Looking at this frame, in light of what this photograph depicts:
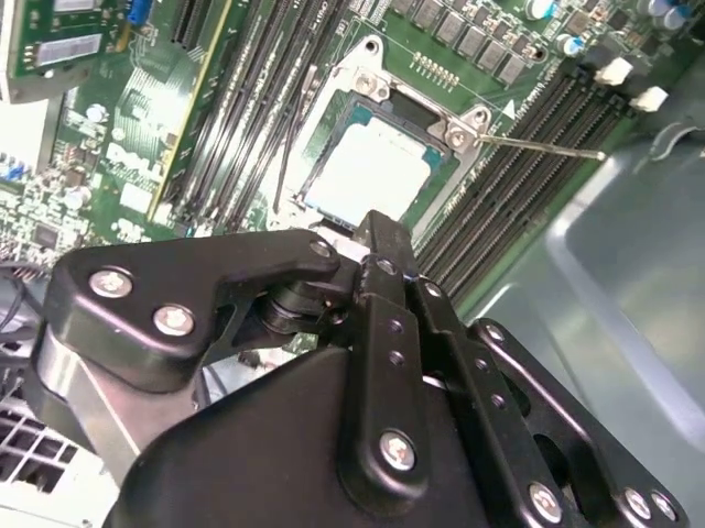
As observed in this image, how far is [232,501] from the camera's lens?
0.054m

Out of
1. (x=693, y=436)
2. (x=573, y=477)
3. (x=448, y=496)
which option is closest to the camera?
(x=448, y=496)

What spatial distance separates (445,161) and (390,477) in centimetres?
16.5

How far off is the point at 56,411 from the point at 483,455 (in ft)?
0.242

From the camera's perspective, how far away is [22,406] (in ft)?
0.807

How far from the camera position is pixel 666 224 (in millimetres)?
164

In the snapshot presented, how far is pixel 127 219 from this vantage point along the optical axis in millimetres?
222

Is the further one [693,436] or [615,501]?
[693,436]

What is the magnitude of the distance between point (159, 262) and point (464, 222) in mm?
169

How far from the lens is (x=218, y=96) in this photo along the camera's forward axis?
18.7 cm

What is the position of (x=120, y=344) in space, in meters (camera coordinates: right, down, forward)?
(-0.034, 0.013, 0.065)

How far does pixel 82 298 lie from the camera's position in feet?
0.212

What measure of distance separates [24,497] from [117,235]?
5.58 inches

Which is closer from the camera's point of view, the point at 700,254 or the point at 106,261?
the point at 106,261

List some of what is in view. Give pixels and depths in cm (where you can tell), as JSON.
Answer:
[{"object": "thin wire lever", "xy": [540, 145]}, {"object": "chip", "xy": [369, 173], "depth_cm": 20.0}]

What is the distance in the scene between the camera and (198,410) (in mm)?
67

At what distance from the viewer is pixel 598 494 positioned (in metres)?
0.087

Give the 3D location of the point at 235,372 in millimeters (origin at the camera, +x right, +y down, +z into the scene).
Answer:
(-78, 75, 294)
